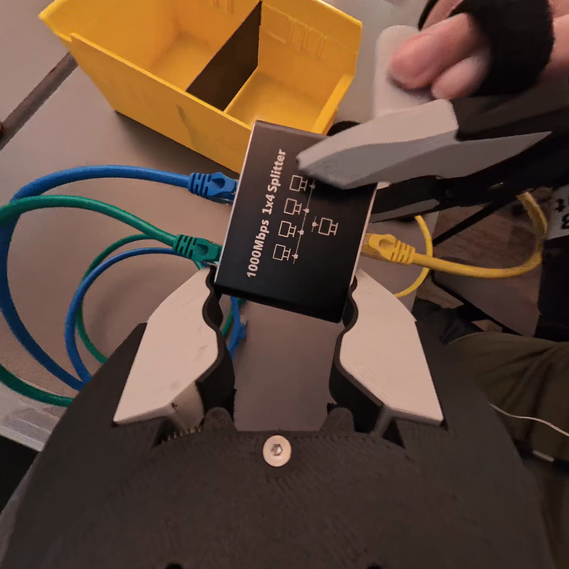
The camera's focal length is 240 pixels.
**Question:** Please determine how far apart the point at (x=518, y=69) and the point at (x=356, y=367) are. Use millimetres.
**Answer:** about 112 millimetres

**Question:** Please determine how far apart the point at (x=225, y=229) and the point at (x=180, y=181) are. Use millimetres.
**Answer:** about 206 millimetres

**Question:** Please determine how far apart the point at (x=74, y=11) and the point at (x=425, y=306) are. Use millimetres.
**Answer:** about 660 millimetres

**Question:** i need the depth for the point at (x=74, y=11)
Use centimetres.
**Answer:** about 25.5 centimetres

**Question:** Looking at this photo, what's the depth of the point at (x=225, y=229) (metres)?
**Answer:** about 0.322 metres

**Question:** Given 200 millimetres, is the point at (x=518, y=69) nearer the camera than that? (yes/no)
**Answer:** yes

